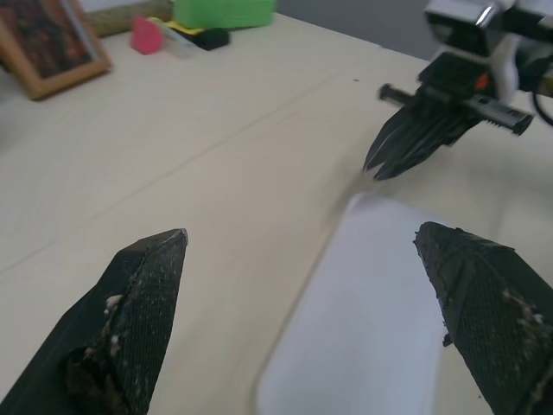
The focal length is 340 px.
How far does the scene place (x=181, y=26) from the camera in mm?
651

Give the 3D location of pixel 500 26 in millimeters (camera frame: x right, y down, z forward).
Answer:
(152, -126, 231)

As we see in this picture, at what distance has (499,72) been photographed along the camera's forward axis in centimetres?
26.0

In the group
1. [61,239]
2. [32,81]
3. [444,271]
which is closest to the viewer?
[444,271]

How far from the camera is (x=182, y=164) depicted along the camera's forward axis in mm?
377

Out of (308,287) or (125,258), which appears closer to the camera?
(125,258)

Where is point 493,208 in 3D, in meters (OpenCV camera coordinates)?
(0.215, -0.002, 0.338)

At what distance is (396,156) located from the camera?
0.278 meters

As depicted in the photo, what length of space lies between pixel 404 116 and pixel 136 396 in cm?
28.3

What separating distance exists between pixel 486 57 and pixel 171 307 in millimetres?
278

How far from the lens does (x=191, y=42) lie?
635mm

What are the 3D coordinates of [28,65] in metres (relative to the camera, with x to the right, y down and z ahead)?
(-0.342, -0.200, 0.466)

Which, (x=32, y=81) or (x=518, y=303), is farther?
(x=32, y=81)

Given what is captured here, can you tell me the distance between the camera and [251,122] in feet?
1.475

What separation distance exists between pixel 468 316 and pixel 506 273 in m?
0.015

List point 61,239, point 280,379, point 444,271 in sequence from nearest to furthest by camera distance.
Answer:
1. point 444,271
2. point 280,379
3. point 61,239

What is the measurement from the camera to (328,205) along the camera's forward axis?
1.098 ft

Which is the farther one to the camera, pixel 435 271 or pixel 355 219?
pixel 355 219

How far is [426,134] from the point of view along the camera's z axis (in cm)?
27.2

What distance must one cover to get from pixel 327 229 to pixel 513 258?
0.788 feet

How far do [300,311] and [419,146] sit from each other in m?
0.159

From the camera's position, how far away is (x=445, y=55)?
27.1cm
